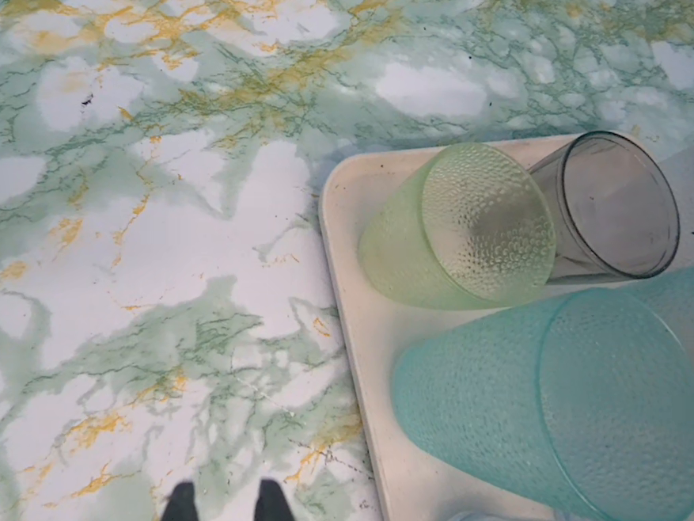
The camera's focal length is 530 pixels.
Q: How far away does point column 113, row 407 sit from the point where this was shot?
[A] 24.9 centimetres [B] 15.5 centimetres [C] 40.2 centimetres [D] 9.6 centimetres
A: [A]
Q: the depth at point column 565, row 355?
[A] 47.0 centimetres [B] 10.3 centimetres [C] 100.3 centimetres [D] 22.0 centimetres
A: [D]
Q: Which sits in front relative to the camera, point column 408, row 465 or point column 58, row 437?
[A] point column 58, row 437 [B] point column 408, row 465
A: [A]
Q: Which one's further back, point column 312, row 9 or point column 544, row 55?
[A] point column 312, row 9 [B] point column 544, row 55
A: [B]
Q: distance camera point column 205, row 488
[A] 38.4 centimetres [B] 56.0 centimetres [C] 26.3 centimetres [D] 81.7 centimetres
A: [C]
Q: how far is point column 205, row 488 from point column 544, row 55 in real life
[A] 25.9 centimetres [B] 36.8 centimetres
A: [B]
